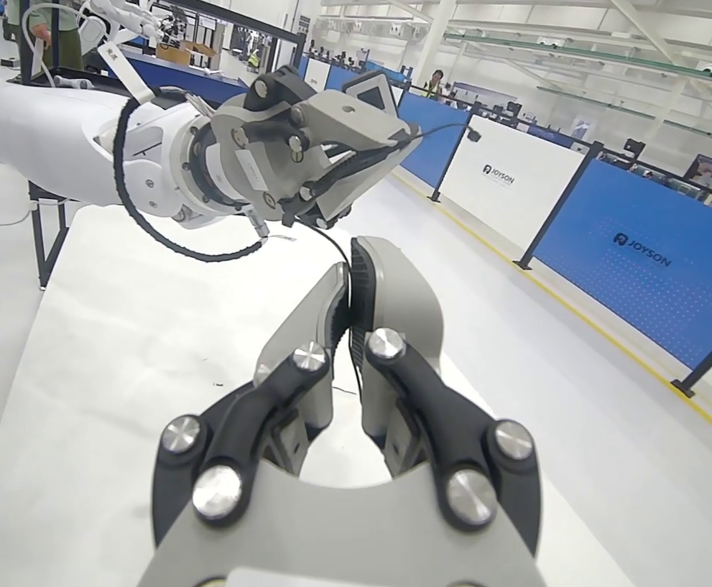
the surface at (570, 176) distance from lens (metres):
3.03
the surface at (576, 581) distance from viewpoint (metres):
0.38
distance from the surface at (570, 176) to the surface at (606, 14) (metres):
3.41
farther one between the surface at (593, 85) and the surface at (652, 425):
surface at (593, 85)
